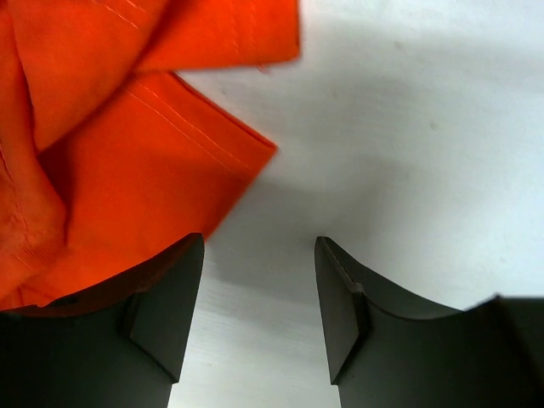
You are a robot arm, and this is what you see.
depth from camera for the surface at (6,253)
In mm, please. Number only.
162
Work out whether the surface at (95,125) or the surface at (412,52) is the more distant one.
surface at (95,125)
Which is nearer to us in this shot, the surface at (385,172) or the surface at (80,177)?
surface at (385,172)
